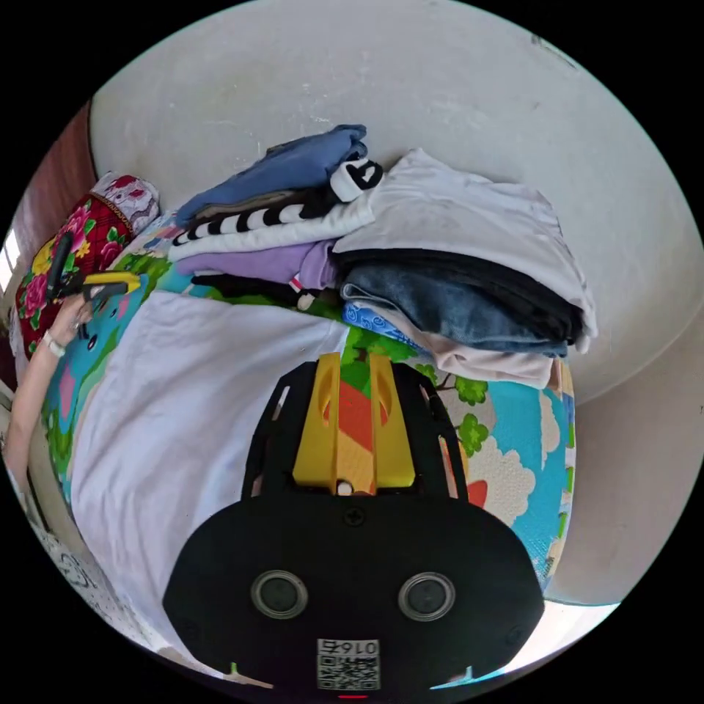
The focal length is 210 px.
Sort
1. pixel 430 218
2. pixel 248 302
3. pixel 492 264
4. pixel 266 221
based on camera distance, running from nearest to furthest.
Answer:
pixel 492 264 → pixel 430 218 → pixel 266 221 → pixel 248 302

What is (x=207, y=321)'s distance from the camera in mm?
270

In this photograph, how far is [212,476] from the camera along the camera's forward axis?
0.579 feet

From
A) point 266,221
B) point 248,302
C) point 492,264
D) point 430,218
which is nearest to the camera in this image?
point 492,264

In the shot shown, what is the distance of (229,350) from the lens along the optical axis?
24.9 cm

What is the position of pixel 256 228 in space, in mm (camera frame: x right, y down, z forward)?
(-146, -189, 252)

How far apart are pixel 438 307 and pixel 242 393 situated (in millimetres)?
238

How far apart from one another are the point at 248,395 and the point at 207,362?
0.086m

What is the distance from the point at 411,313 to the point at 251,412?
8.20 inches

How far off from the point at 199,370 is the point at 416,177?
43.6 cm

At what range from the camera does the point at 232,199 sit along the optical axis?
24.3 cm

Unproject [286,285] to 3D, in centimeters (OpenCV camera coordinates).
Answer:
(-10.3, -10.6, 29.2)

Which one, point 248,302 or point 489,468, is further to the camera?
point 248,302

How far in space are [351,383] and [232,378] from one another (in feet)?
0.506

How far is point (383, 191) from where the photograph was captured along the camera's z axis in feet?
0.737

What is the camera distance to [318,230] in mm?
234

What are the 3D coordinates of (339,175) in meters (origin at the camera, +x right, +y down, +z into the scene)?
(-0.016, -0.207, 0.183)

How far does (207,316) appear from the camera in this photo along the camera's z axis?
0.897 feet

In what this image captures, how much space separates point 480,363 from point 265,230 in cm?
35.2

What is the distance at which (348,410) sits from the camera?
0.250 meters

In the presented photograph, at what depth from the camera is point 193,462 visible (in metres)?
0.183

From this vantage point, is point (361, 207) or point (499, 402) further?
point (499, 402)

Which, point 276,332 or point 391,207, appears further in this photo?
point 276,332
